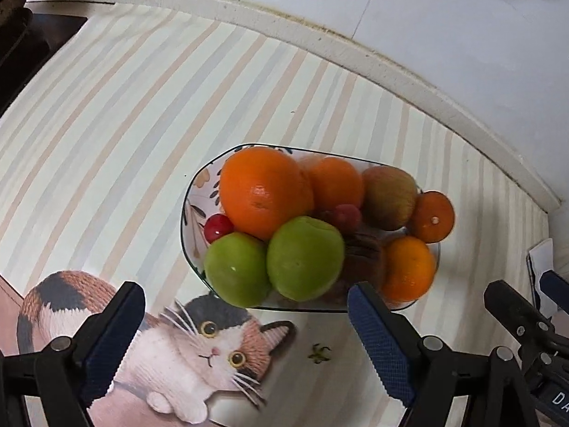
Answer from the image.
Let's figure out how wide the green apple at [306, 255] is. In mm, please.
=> Approximately 53 millimeters
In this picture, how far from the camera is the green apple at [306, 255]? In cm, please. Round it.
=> Approximately 18 centimeters
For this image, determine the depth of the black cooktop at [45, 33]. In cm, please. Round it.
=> Approximately 36 centimeters
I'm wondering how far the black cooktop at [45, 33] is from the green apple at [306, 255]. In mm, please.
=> Approximately 573 millimeters
